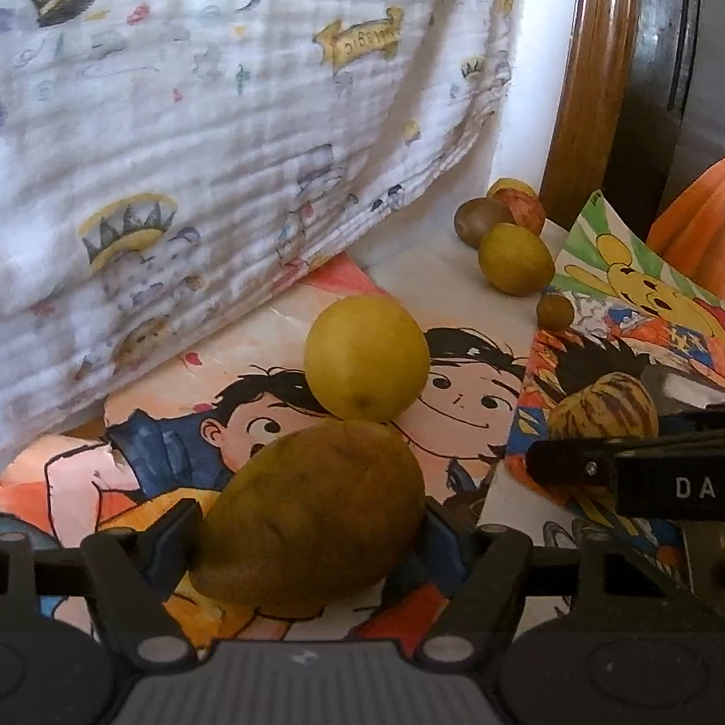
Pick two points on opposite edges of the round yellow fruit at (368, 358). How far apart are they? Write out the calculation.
Real size: about 5.6 cm
Opposite edges: (303, 352), (429, 364)
Size in the image = sqrt((429 - 303)^2 + (364 - 352)^2) = 127 px
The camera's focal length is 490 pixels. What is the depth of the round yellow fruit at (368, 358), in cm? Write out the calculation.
Depth = focal length * real size / size in the image = 490 * 5.6 / 127 = 21.6 cm
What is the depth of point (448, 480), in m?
0.20
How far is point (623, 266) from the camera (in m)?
0.47
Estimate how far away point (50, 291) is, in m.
0.12
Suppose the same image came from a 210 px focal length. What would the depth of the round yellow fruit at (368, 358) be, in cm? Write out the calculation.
Depth = focal length * real size / size in the image = 210 * 5.6 / 127 = 9.3 cm
